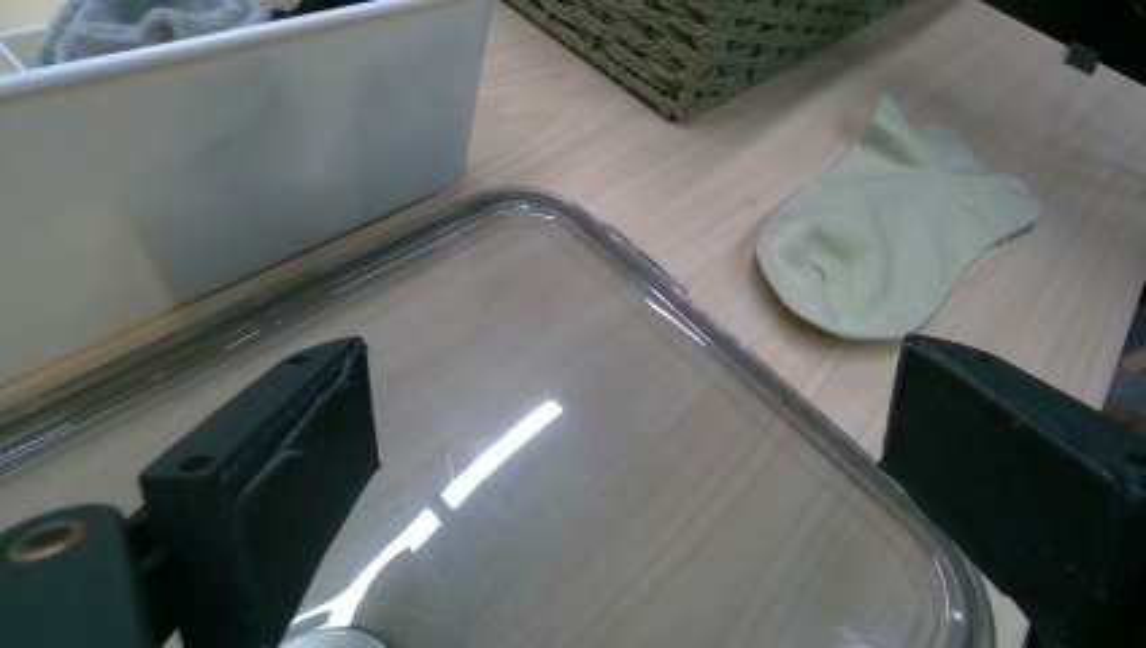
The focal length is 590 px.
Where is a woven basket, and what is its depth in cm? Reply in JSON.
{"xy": [685, 49], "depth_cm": 24.8}
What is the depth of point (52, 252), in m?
0.12
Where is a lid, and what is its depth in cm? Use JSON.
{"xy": [617, 500], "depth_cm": 15.8}
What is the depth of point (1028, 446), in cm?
6.7
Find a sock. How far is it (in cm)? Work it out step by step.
Location: (868, 247)
Opposite edges: (827, 173), (950, 287)
Size in pixels = sqrt((950 - 827)**2 + (287 - 173)**2) = 168 px
Real size ~ 7.3 cm
Distance from the camera = focal length * real size / size in pixels = 590 * 7.3 / 168 = 25.6 cm
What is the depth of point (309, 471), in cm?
7.3
